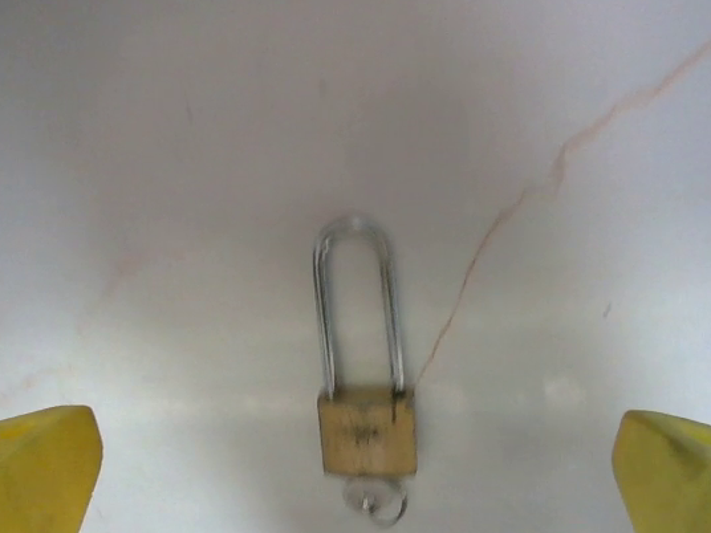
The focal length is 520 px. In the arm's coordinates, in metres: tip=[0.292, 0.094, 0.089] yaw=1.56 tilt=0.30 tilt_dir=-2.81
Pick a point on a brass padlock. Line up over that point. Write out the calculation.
Brass padlock: pixel (368, 428)
Where the gripper would land: (381, 315)
Gap right in the image ≈ -0.003 m
Gap up in the image ≈ -0.035 m
Image right, in the arm's axes = (cos(yaw), sin(yaw)) = (cos(1.56), sin(1.56)) = (0.011, 1.000)
Image up, in the arm's axes = (-sin(yaw), cos(yaw)) = (-1.000, 0.011)
Move = gap right × image right + gap up × image up = -0.003 × (0.011, 1.000) + (-0.035) × (-1.000, 0.011) = (0.035, -0.003) m
New position = tip + move = (0.292, 0.094) + (0.035, -0.003) = (0.327, 0.091) m
Length of the move = √(0.035² + (-0.003)²) = 0.035 m
Lined up already (within 0.02 m)? 0.035 ≥ 0.02, so no
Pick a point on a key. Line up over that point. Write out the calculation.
Key: pixel (377, 504)
Where the gripper would land: (381, 315)
Gap right in the image ≈ 0.000 m
Gap up in the image ≈ -0.069 m
Image right, in the arm's axes = (cos(yaw), sin(yaw)) = (cos(1.56), sin(1.56)) = (0.011, 1.000)
Image up, in the arm's axes = (-sin(yaw), cos(yaw)) = (-1.000, 0.011)
Move = gap right × image right + gap up × image up = 0.000 × (0.011, 1.000) + (-0.069) × (-1.000, 0.011) = (0.069, -0.001) m
New position = tip + move = (0.292, 0.094) + (0.069, -0.001) = (0.361, 0.093) m
Length of the move = √(0.069² + (-0.001)²) = 0.069 m
Lined up already (within 0.02 m)? 0.069 ≥ 0.02, so no
